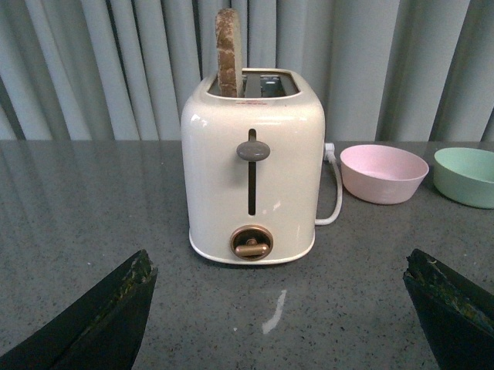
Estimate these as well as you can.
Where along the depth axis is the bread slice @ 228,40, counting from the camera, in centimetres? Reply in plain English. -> In this image, the depth of the bread slice @ 228,40 is roughly 28.5 centimetres.
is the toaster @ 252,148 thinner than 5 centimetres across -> No
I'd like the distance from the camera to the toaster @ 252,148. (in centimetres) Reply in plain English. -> In this image, the depth of the toaster @ 252,148 is roughly 22.0 centimetres.
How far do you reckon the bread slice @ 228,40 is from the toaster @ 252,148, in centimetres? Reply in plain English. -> The distance of the bread slice @ 228,40 from the toaster @ 252,148 is about 12.9 centimetres.
